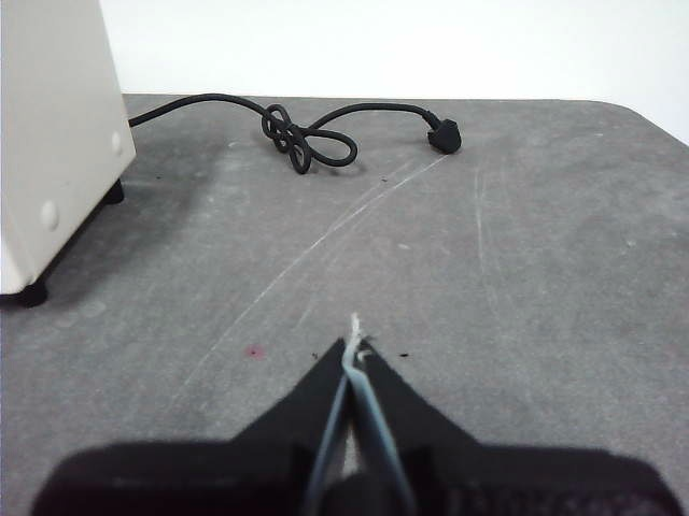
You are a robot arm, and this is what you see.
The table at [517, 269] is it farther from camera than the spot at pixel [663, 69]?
No.
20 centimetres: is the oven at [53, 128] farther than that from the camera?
Yes.
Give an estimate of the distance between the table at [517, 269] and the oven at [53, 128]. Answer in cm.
32.5
